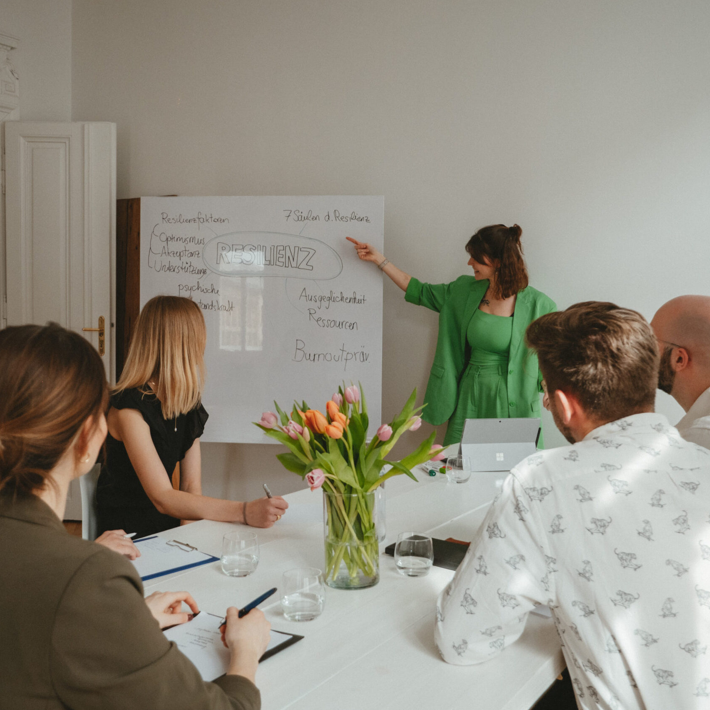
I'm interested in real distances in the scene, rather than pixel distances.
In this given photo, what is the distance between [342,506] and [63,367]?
2.22ft

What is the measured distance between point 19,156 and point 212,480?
2.16m

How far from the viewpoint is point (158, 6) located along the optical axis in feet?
12.8

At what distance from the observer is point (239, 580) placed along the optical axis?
1.38 meters

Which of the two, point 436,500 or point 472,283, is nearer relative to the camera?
point 436,500

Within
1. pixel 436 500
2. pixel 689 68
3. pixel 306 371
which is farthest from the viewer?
pixel 306 371

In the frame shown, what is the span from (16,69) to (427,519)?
367 centimetres

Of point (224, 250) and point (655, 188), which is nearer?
point (655, 188)

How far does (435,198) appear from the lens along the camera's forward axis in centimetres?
338

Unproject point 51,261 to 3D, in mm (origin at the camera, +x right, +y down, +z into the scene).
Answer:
(-1756, -542, 3904)

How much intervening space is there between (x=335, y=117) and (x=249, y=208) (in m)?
0.67

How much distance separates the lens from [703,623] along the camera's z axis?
1.01 m

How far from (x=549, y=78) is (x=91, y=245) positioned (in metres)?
2.59

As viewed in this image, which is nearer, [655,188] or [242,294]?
[655,188]

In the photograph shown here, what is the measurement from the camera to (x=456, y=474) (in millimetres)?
2103

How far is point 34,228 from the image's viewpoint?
3.90 metres

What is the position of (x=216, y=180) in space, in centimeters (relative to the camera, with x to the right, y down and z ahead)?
(-79, -99, 383)

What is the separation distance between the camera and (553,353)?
1.18 metres

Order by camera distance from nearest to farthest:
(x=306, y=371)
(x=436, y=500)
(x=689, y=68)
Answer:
(x=436, y=500), (x=689, y=68), (x=306, y=371)

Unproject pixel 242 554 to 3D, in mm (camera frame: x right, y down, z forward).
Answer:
(-232, 414, 1396)

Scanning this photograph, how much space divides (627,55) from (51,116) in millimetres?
3249

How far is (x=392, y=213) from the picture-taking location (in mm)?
3466

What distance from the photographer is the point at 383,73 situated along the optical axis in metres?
3.43
